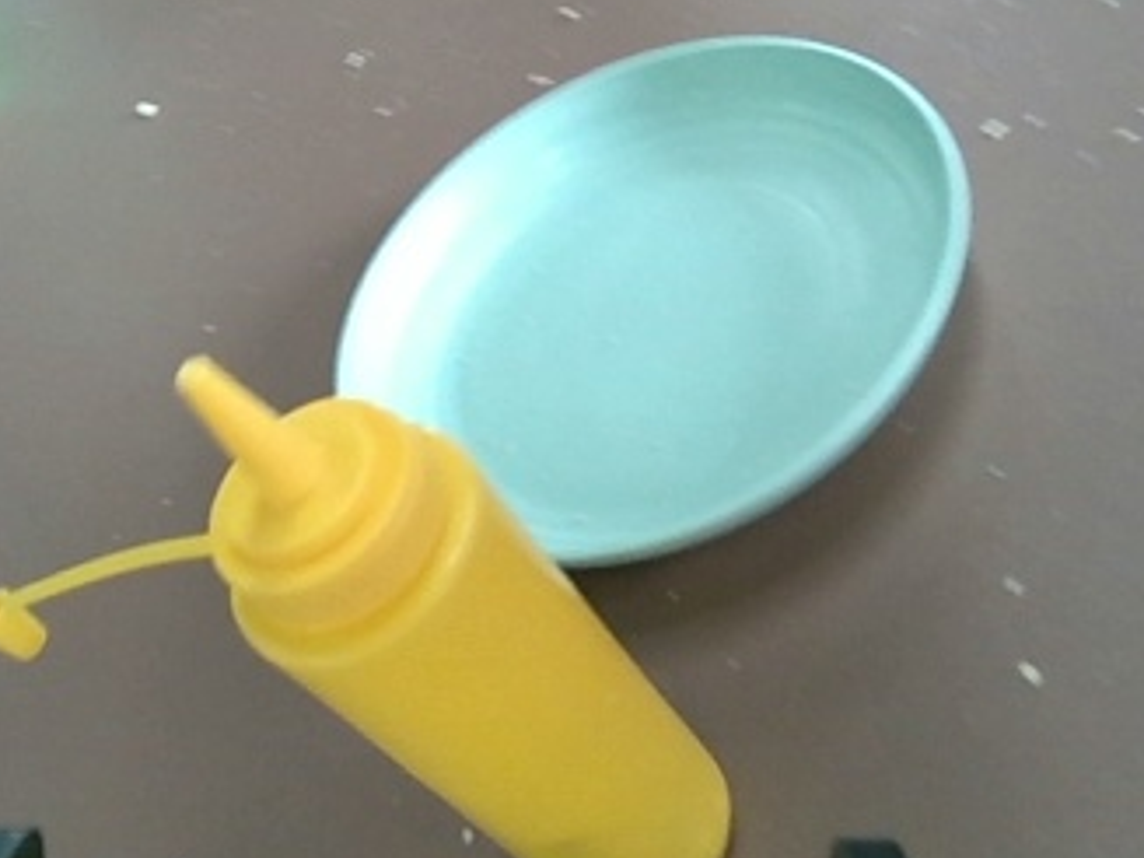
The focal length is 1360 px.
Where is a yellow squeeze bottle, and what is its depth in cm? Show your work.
Position in the image: (397, 590)
Edges: (361, 731), (524, 529)
Apparent size = √((524 - 361)² + (731 - 529)²) = 260 px
Physical size ≈ 4.4 cm
Depth = focal length × physical size / apparent size = 1360 × 4.4 / 260 = 23.0 cm
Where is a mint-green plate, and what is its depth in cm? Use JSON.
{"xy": [666, 292], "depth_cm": 42.3}
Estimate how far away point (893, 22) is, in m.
0.460
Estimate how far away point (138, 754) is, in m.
0.408
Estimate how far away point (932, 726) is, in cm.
30.6
